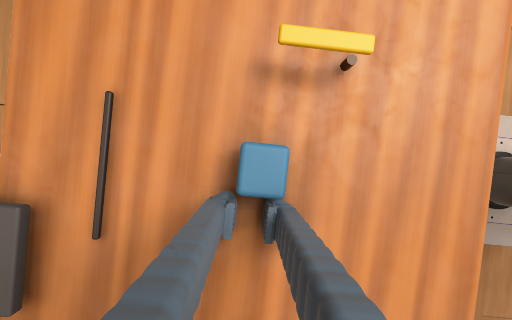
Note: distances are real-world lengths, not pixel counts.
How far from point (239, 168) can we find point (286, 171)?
4.7 centimetres

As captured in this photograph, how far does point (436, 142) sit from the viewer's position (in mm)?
313

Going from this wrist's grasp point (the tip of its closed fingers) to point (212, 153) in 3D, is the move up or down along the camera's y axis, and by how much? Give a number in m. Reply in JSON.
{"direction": "up", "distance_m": 0.071}

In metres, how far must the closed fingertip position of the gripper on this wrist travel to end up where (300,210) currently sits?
0.062

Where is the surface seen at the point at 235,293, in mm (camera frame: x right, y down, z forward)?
(-24, 158, 311)

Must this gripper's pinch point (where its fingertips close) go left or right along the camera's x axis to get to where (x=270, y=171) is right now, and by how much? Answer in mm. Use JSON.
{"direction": "right", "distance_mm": 21}

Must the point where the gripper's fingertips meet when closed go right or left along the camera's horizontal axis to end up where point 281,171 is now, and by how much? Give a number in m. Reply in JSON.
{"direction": "right", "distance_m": 0.032}

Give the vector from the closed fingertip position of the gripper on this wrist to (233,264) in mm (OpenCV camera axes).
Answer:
(-19, 60, 14)

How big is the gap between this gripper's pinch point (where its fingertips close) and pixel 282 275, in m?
0.085

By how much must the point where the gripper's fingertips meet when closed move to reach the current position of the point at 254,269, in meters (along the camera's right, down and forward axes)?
(0.005, 0.067, 0.015)

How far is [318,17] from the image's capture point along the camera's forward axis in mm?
306

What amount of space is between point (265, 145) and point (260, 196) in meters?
0.051

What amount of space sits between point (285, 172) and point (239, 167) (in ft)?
0.151

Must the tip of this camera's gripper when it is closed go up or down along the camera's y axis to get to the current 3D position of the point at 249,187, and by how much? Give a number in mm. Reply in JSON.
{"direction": "up", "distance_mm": 36}

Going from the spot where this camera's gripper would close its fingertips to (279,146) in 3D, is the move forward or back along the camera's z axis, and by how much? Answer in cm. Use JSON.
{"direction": "back", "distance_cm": 3.5}

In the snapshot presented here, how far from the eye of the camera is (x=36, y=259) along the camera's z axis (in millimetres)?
304

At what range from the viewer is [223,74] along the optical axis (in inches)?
11.99

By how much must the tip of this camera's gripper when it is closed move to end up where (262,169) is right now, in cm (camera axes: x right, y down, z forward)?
(1.4, -5.4, -3.7)

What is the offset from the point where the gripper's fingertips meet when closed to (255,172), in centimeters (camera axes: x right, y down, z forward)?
(0.7, -5.1, -3.7)

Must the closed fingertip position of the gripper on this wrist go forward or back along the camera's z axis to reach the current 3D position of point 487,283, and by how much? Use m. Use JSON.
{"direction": "forward", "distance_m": 0.857}
